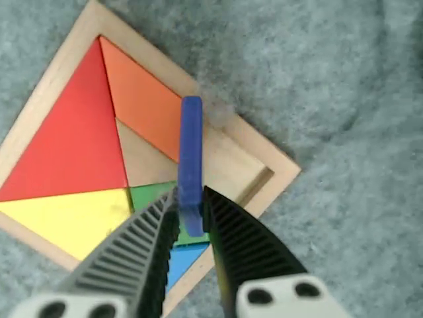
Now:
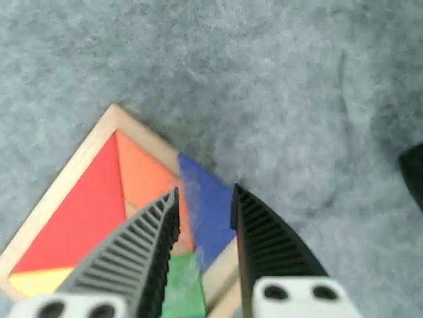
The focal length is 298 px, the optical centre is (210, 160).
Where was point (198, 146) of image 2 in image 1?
[201, 58]
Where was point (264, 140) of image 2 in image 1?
[280, 51]
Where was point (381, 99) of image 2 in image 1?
out of view
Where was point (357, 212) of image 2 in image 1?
[377, 137]
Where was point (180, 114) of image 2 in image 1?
[179, 16]
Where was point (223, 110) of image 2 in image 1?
[232, 11]
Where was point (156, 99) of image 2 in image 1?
out of view
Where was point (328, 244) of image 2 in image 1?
[342, 170]
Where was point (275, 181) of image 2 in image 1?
[289, 101]
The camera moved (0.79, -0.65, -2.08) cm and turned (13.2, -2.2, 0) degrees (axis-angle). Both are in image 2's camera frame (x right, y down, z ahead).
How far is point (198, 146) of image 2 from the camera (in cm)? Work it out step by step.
Same point in image 1: (201, 58)
Lens distortion: small
Without the rotation = (201, 58) rotated by (-13.2, 2.2, 0) degrees = (213, 130)
Shift in y = 130 - 146 = -16 px
Pixels from centre = 130 - 160 = -30 px
Depth = (focal length · move down - pixels from centre · move ahead) / shift = (298 · (-0.65) - (-30) · (-2.08)) / (-16) = (-193.7 - 62.4) / (-16) = -256.1 / (-16) = 16.0 cm
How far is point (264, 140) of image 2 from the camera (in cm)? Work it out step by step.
Same point in image 1: (280, 51)
Lens distortion: small
Without the rotation = (280, 51) rotated by (-13.2, 2.2, 0) degrees = (288, 123)
Shift in x = 288 - 264 = 24 px
Pixels from centre = 288 - 210 = 78 px
Depth = (focal length · move right - pixels from centre · move ahead) / shift = (298 · 0.79 - 78 · (-2.08)) / 24 = (235.42 - (-162.24)) / 24 = 397.66 / 24 = 16.6 cm
